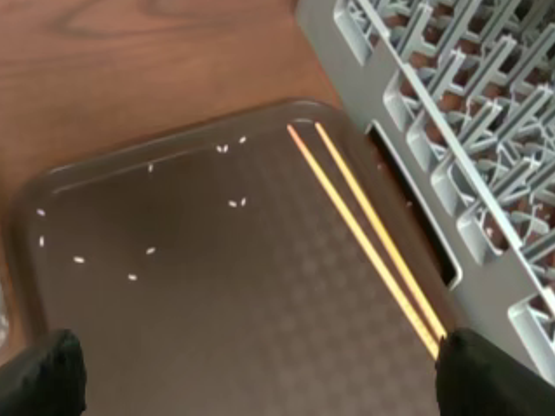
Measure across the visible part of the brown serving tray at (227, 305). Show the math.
Physical size ≈ 31.5 cm
Edge pixels: (25, 291), (444, 286)
Apparent size = √((444 - 25)² + (291 - 286)²) = 419 px
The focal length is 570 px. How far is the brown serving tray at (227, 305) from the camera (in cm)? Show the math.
Distance from the camera = focal length · physical size / apparent size = 570 · 31.5 / 419 = 42.9 cm
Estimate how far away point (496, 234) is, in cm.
42.4
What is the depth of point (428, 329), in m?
0.427
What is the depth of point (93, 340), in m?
0.398
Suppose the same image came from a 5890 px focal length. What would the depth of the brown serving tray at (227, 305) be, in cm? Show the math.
Distance from the camera = focal length · physical size / apparent size = 5890 · 31.5 / 419 = 442.8 cm
